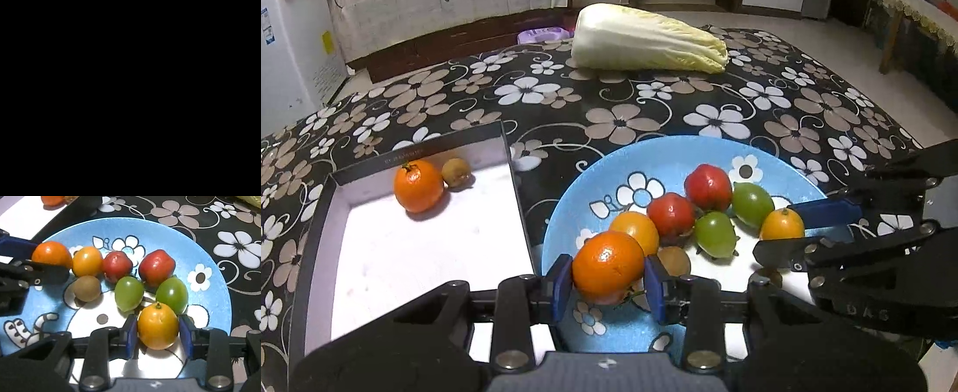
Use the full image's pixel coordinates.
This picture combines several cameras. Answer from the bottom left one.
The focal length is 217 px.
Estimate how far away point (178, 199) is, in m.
0.338
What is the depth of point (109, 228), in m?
0.240
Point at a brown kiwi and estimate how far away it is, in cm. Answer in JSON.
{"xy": [86, 288], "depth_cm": 18.6}
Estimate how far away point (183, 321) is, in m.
0.126
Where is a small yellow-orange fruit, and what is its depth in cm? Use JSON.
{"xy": [158, 329], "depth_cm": 13.6}
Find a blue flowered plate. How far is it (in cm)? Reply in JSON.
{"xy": [211, 274], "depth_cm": 19.8}
